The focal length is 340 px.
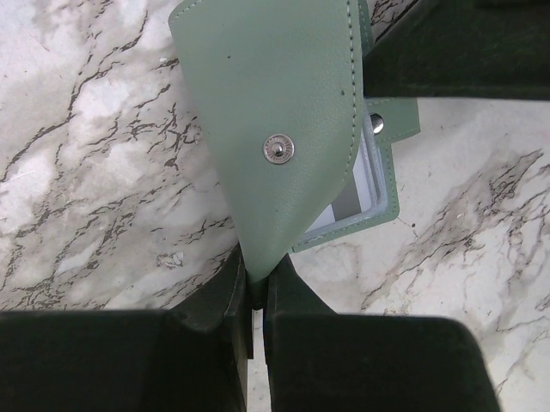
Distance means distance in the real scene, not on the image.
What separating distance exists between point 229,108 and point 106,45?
2.56 inches

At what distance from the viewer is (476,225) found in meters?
0.189

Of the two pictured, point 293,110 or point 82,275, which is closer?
point 293,110

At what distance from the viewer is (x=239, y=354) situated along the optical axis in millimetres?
77

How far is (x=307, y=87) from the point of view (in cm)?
9.7

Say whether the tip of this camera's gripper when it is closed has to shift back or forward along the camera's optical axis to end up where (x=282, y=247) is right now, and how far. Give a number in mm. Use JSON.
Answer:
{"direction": "back", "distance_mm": 37}

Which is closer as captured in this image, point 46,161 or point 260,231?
point 260,231

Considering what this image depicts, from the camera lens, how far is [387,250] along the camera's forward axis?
0.581 feet

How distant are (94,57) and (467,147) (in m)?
0.180

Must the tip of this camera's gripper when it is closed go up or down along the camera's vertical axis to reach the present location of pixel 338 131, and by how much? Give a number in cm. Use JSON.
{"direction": "up", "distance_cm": 4.2}

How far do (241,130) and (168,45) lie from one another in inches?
2.38

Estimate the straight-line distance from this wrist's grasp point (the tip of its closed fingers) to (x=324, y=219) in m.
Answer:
0.032

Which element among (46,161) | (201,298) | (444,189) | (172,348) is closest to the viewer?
(172,348)

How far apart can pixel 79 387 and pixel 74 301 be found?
135 mm

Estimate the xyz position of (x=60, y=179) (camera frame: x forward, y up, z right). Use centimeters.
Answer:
(13.2, 1.2, -8.6)

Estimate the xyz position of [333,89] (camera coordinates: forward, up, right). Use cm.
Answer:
(9.6, 3.5, 1.6)

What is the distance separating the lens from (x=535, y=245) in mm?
204

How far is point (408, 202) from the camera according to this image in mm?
175

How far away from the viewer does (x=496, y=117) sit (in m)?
0.179

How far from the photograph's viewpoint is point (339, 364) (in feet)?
0.100

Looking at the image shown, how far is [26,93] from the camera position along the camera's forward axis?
12.4 cm

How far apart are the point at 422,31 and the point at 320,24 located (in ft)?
0.095

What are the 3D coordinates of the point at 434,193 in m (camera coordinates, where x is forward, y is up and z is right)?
(0.178, 0.009, 0.083)

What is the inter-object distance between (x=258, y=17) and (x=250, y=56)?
1.1cm

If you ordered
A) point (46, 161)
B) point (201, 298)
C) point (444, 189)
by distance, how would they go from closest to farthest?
point (201, 298) < point (46, 161) < point (444, 189)

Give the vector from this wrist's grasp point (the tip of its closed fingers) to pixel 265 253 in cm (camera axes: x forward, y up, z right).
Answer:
(-3.7, 0.4, 0.2)

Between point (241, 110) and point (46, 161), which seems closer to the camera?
point (241, 110)
